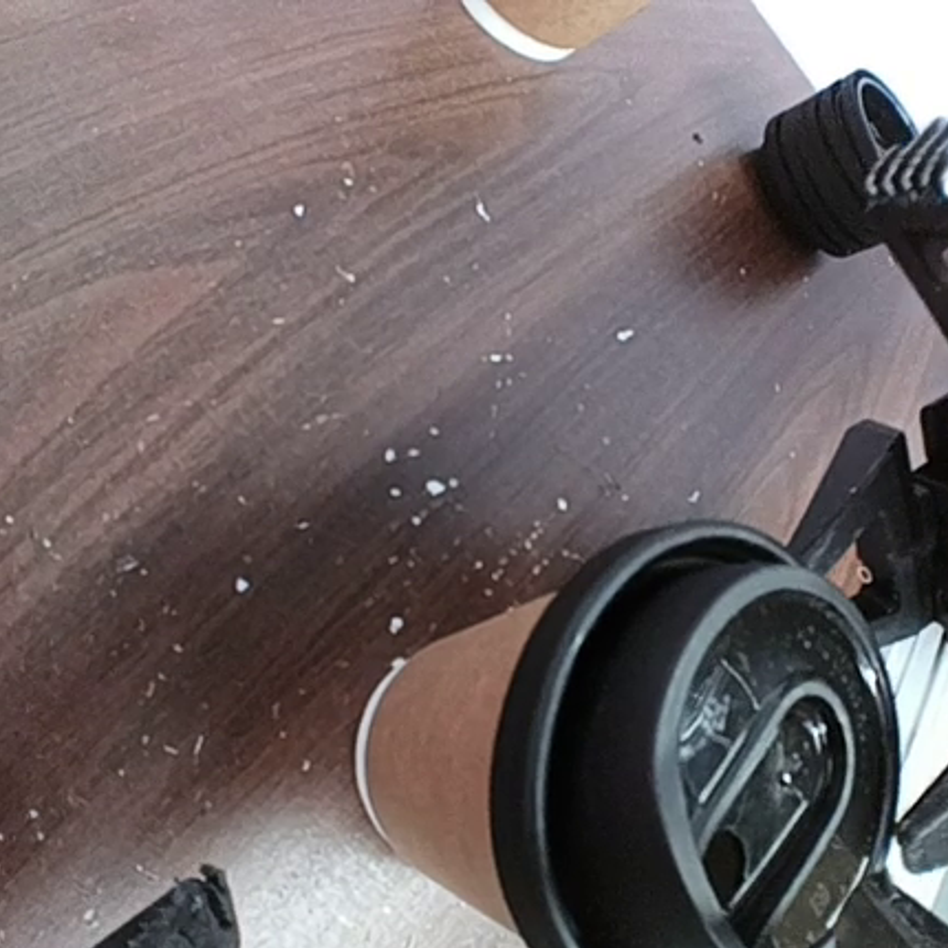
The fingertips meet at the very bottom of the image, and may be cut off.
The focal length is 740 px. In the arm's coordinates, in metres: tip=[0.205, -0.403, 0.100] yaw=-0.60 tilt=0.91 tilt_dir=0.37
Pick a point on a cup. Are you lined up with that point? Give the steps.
Cup: at (638, 766)
Spot straight below the gripper: (532, 928)
Gap right in the picture ≈ 0.008 m
Gap up in the picture ≈ 0.024 m
Picture right, in the arm's axes = (cos(yaw), sin(yaw)) = (cos(-0.60), sin(-0.60)) = (0.825, -0.565)
Picture up, in the arm's axes = (-sin(yaw), cos(yaw)) = (0.565, 0.825)
Move = gap right × picture right + gap up × picture up = 0.008 × (0.825, -0.565) + 0.024 × (0.565, 0.825) = (0.020, 0.015) m
Goal = tip + move = (0.205, -0.403) + (0.020, 0.015) = (0.225, -0.388) m
Distance to move = √(0.020² + 0.015²) = 0.025 m
Lined up (within 0.02 m)? 0.025 ≥ 0.02, so no
